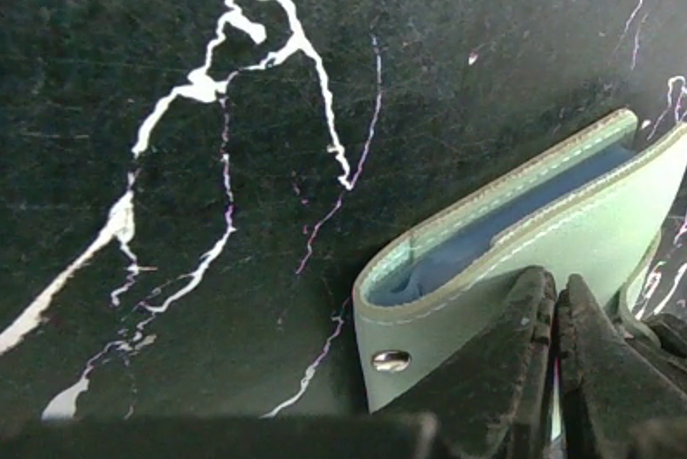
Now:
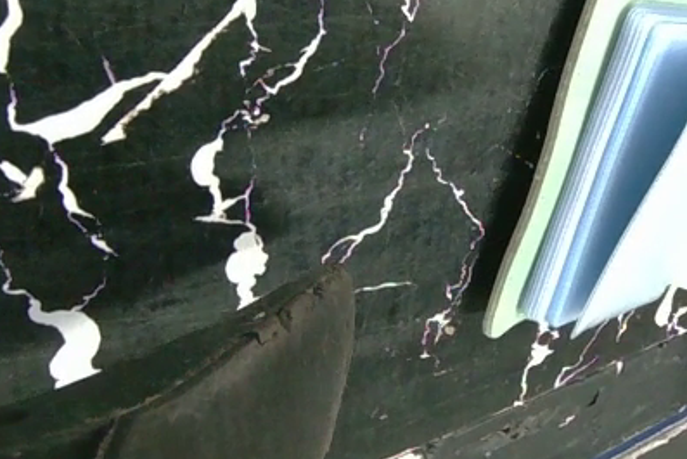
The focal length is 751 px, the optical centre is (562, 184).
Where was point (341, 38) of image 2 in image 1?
[256, 230]
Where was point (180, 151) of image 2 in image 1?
[24, 410]
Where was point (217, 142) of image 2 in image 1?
[80, 384]
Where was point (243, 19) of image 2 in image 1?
[114, 245]
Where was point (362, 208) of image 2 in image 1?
[278, 387]
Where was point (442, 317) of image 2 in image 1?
hidden
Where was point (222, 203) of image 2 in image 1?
hidden
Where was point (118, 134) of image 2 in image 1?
out of view
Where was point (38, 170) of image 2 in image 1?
out of view
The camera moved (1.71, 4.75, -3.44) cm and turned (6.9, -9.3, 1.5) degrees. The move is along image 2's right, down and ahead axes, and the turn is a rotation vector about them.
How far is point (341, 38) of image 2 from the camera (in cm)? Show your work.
Same point in image 1: (256, 230)
Lens distortion: small
With the camera's turn undone = (256, 230) rotated by (-6.9, 9.3, -1.5) degrees = (390, 324)
Disparity in y = 324 - 38 = 286 px
Pixels from centre = 324 - 184 = 140 px
Depth = (focal length · move down - pixels from centre · move ahead) / disparity = (751 · 4.75 - 140 · (-3.44)) / 286 = (3567.25 - (-481.6)) / 286 = 4048.85 / 286 = 14.2 cm
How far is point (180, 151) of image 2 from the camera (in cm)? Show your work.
Same point in image 1: (24, 410)
Lens distortion: too large to triangulate
Estimated depth ≈ 13.3 cm
